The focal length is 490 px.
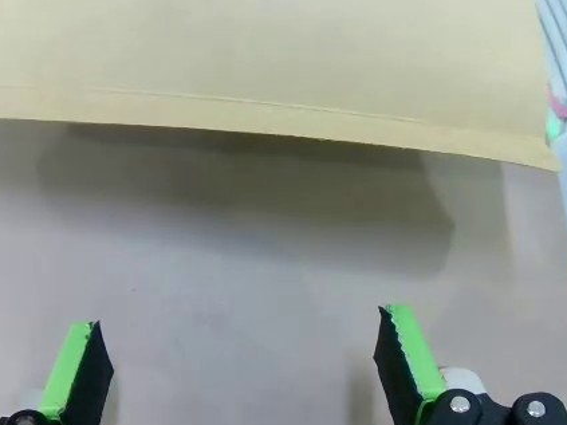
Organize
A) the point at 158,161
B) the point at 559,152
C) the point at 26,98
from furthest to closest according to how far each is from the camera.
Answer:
the point at 559,152, the point at 158,161, the point at 26,98

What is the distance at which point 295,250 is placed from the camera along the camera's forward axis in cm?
19.3

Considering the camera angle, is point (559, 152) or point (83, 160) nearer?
point (83, 160)

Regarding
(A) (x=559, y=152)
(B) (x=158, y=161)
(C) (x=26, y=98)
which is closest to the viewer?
(C) (x=26, y=98)

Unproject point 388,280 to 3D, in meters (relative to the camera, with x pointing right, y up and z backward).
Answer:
(0.043, -0.028, -0.195)

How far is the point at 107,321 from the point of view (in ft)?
0.551

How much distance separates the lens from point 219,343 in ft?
0.567

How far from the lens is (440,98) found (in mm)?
170

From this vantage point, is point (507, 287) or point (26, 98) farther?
point (507, 287)

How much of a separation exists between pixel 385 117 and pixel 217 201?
0.074 m

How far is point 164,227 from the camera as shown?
0.186 meters

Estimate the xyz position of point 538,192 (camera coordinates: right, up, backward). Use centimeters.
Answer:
(13.2, 0.9, -22.8)

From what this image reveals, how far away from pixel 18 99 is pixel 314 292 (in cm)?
13.1

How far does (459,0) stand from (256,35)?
87mm

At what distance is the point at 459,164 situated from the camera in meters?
0.225

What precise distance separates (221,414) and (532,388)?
134mm

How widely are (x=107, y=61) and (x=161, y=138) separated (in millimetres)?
52

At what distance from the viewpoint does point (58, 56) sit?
153 mm

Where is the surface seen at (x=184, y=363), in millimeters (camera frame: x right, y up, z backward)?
(-35, -55, -167)

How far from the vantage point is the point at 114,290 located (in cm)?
17.3

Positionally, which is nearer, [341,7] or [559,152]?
[341,7]

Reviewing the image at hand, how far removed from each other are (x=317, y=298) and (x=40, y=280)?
0.107 meters

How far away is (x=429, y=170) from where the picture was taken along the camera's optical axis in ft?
0.721
